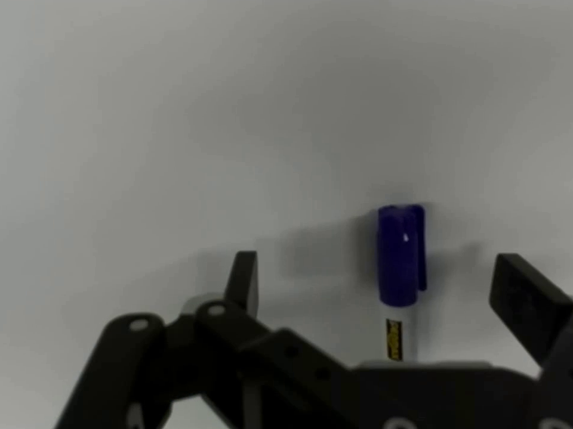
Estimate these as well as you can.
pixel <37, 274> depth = 7 inches
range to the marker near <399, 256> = 6 inches
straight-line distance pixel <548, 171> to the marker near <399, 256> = 3 inches
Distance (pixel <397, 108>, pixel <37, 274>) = 6 inches
